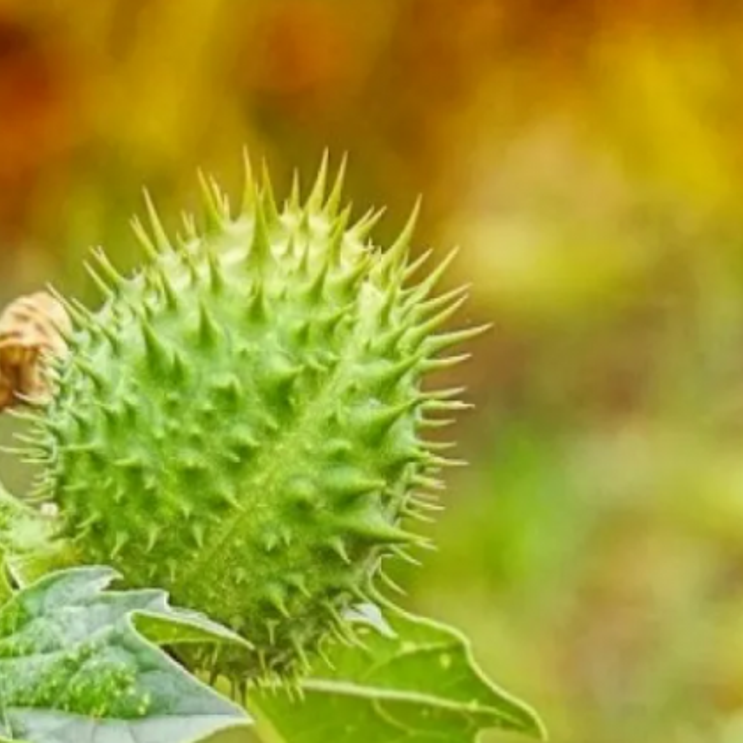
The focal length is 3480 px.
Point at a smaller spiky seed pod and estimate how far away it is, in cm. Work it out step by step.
Location: (255, 417)
Endpoints: (195, 664), (325, 159)
Apparent size = sqrt((325 - 195)**2 + (664 - 159)**2) = 521 px
Actual size ~ 5.2 cm
Distance from the camera = focal length * actual size / apparent size = 3480 * 5.2 / 521 = 34.7 cm
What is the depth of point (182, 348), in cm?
34.8
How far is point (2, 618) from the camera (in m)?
0.32
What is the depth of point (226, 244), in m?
0.35
